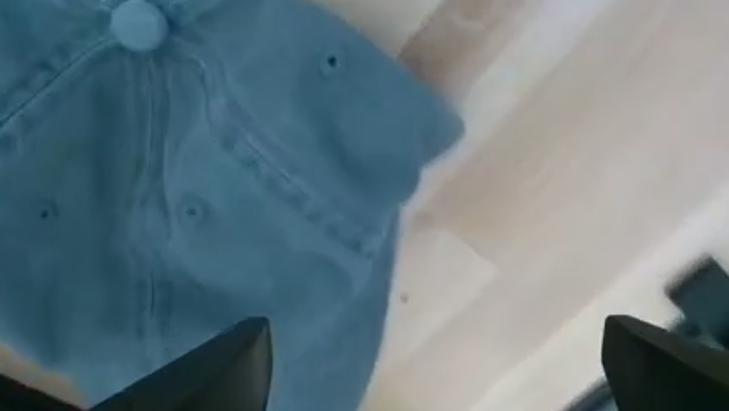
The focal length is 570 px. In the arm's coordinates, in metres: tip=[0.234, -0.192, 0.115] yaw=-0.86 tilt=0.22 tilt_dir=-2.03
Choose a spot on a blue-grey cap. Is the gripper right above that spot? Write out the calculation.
Blue-grey cap: pixel (147, 177)
Spot straight below the gripper: (391, 169)
Offset right in the image ≈ -0.076 m
Offset up in the image ≈ -0.003 m
Image right, in the arm's axes = (cos(yaw), sin(yaw)) = (cos(-0.86), sin(-0.86)) = (0.652, -0.758)
Image up, in the arm's axes = (-sin(yaw), cos(yaw)) = (0.758, 0.652)
Move = offset right · image right + offset up · image up = -0.076 · (0.652, -0.758) + (-0.003) · (0.758, 0.652) = (-0.052, 0.056) m
Goal = tip + move = (0.234, -0.192) + (-0.052, 0.056) = (0.182, -0.136) m
Distance to move = √((-0.052)² + 0.056²) = 0.076 m
Lined up (within 0.02 m)? 0.076 ≥ 0.02, so no
